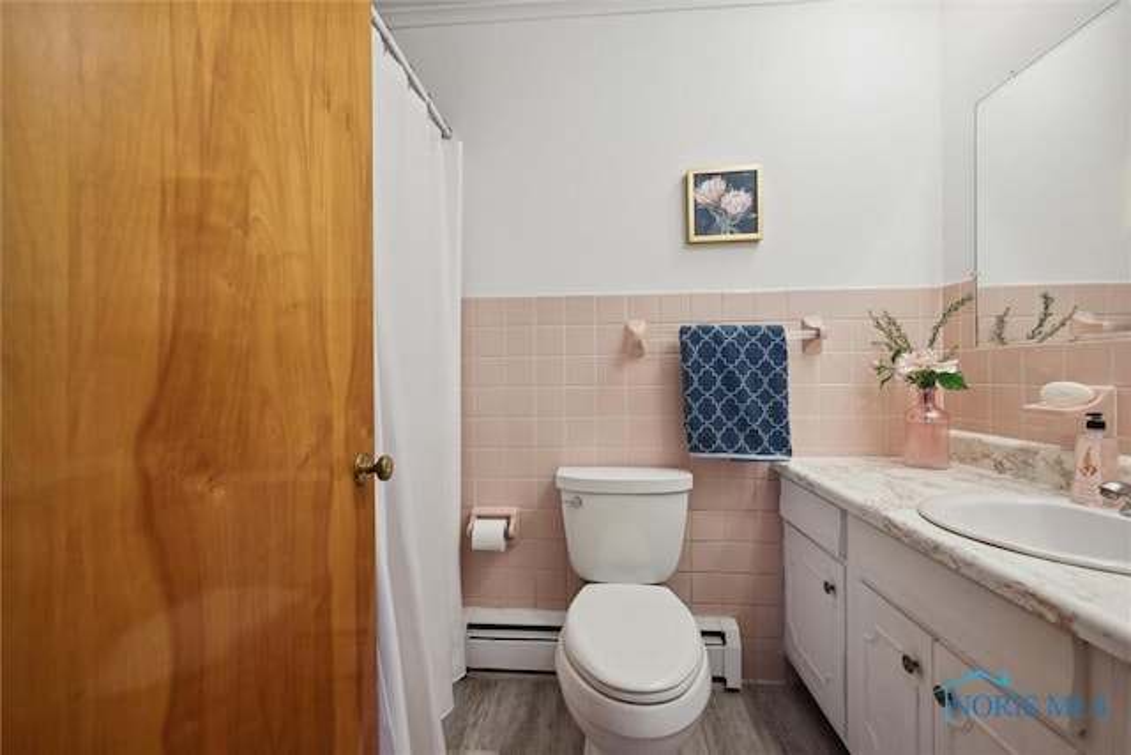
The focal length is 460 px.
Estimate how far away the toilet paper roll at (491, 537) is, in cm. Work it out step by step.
Opposite edges: (470, 536), (506, 536)
Real size ≈ 11.8 cm
Size in pixels = 506 - 470 = 36 px
Distance from the camera = focal length × real size / size in pixels = 460 × 11.8 / 36 = 150.8 cm
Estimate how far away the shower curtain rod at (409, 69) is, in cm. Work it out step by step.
Opposite edges: (371, 11), (449, 139)
Real size ≈ 43.9 cm
Size in pixels = √((449 - 371)² + (139 - 11)²) = 150 px
Distance from the camera = focal length × real size / size in pixels = 460 × 43.9 / 150 = 134.6 cm
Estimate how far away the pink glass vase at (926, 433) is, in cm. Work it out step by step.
Opposite edges: (927, 388), (927, 468)
Real size ≈ 23.8 cm
Size in pixels = 468 - 388 = 80 px
Distance from the camera = focal length × real size / size in pixels = 460 × 23.8 / 80 = 136.8 cm
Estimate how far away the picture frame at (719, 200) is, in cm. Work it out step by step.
Opposite edges: (685, 204), (762, 204)
Real size ≈ 26.5 cm
Size in pixels = 762 - 685 = 77 px
Distance from the camera = focal length × real size / size in pixels = 460 × 26.5 / 77 = 158.3 cm
